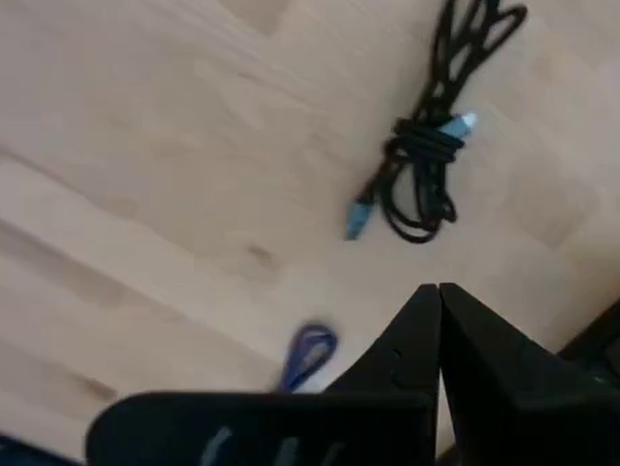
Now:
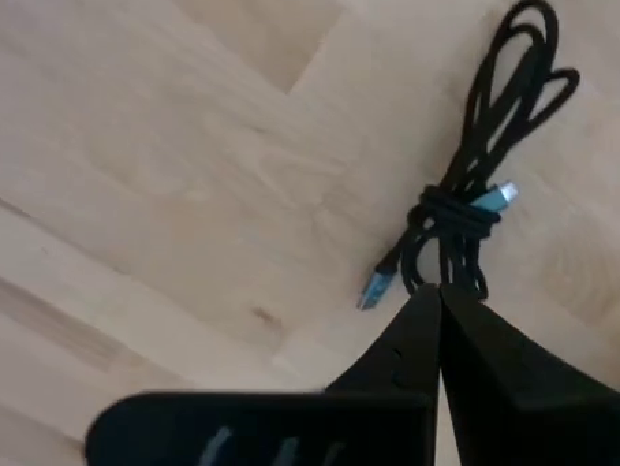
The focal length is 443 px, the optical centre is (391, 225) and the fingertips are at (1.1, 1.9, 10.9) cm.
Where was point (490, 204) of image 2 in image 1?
[455, 130]
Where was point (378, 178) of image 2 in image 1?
[355, 114]
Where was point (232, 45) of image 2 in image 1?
out of view
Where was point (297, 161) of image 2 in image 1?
[280, 102]
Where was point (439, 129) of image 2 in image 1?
[407, 67]
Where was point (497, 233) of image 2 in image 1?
[462, 158]
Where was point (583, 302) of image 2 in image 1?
[546, 227]
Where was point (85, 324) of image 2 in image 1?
[89, 266]
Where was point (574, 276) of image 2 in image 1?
[534, 203]
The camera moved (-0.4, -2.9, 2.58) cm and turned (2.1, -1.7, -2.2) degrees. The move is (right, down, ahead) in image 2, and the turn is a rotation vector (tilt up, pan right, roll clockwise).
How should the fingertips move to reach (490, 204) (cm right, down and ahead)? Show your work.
Same point in image 1: (455, 130)
Lens distortion: small
Corrected for the turn = (455, 130) rotated by (-2.1, 1.7, 2.2) degrees = (471, 149)
Shift in y = 149 - 204 = -55 px
Pixels from centre = 149 - 225 = -76 px
Depth = (focal length * move down - pixels from centre * move ahead) / shift = (443 * (-2.9) - (-76) * 2.58) / (-55) = (-1284.7 - (-196.08)) / (-55) = -1088.62 / (-55) = 19.8 cm
Right of the camera = (x - centre x) * depth / focal length = (490 - 391) * 19.8 / 443 = 4.4 cm
Down from the camera = (y - centre y) * depth / focal length = (204 - 225) * 19.8 / 443 = -0.9 cm
From the fingertips = (right, down, depth) - fingertips = (4.4, -0.9, 19.8) - (1.1, 1.9, 10.9) = (3.3, -2.8, 8.9) cm
If I closed now, would that point be between the fingertips? no
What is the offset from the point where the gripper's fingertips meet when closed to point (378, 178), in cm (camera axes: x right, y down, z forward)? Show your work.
Same point in image 1: (355, 114)
Lens distortion: small
Corrected for the turn = (355, 114) rotated by (-2.1, 1.7, 2.2) degrees = (372, 130)
Shift in y = 130 - 178 = -48 px
Pixels from centre = 130 - 225 = -95 px
Depth = (focal length * move down - pixels from centre * move ahead) / shift = (443 * (-2.9) - (-95) * 2.58) / (-48) = (-1284.7 - (-245.1)) / (-48) = -1039.6 / (-48) = 21.7 cm
Right of the camera = (x - centre x) * depth / focal length = (378 - 391) * 21.7 / 443 = -0.6 cm
Down from the camera = (y - centre y) * depth / focal length = (178 - 225) * 21.7 / 443 = -2.3 cm
From the fingertips = (right, down, depth) - fingertips = (-0.6, -2.3, 21.7) - (1.1, 1.9, 10.9) = (-1.7, -4.2, 10.8) cm
If I closed now, would that point be between the fingertips? no
